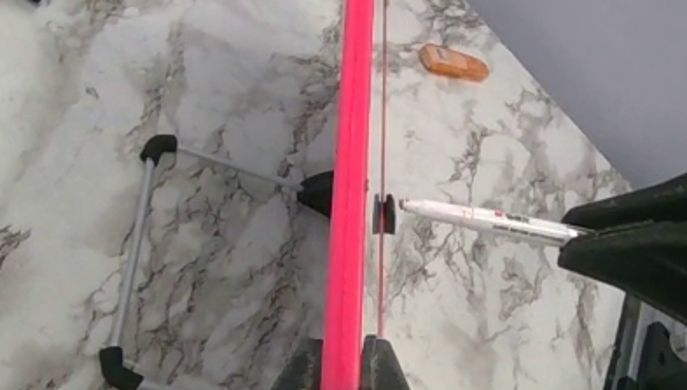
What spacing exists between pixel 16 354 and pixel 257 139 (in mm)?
217

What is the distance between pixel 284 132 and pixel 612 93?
1.484 ft

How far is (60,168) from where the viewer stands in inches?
15.93

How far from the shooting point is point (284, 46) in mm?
576

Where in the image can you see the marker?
[492,222]

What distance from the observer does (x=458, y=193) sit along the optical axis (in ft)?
2.01

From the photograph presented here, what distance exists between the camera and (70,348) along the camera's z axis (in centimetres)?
35.6

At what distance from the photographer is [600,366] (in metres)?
0.61

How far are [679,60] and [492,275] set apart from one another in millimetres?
360

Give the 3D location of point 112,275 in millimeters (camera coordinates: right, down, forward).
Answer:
(-117, 41, 389)

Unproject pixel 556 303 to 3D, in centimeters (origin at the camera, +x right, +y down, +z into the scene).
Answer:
(17.9, 9.1, 62.0)

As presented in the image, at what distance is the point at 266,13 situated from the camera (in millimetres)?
582

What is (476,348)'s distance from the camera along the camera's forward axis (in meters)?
0.53

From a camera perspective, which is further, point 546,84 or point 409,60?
point 546,84

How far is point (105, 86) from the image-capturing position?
17.83 inches

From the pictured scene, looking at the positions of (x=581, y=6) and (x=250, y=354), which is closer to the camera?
(x=250, y=354)

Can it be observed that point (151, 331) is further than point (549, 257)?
No

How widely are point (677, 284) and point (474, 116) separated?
0.41 m
